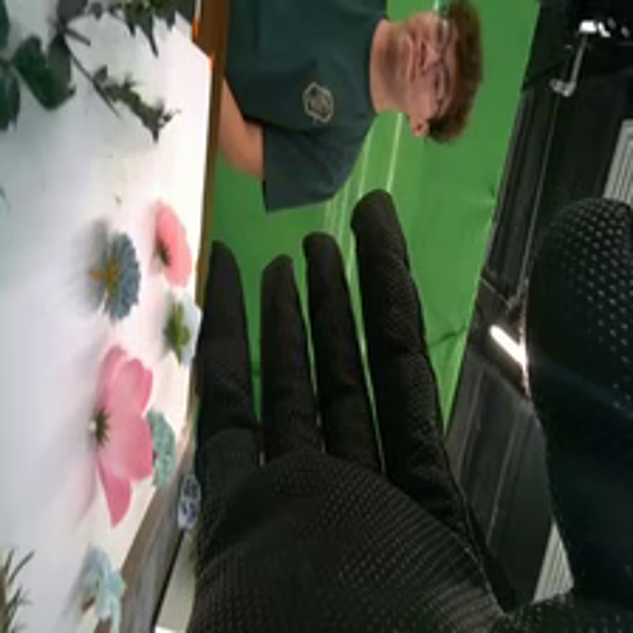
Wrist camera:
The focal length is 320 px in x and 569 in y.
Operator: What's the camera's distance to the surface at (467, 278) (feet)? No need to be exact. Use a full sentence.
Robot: The estimated depth of the surface at (467, 278) from the camera is 5 ft.
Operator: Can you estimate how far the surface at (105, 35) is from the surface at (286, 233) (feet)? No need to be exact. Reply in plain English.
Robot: Straight-line distance, the surface at (286, 233) to the surface at (105, 35): 4 ft.
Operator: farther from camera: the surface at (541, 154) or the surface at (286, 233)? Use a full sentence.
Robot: Comparing the surface at (541, 154) with the surface at (286, 233), the object at greater depth is the surface at (541, 154).
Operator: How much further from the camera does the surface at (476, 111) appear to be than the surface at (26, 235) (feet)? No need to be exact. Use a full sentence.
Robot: Depth-wise, the surface at (476, 111) exceeds the surface at (26, 235) by 4 ft.
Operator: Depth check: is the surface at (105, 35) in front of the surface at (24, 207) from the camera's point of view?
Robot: no
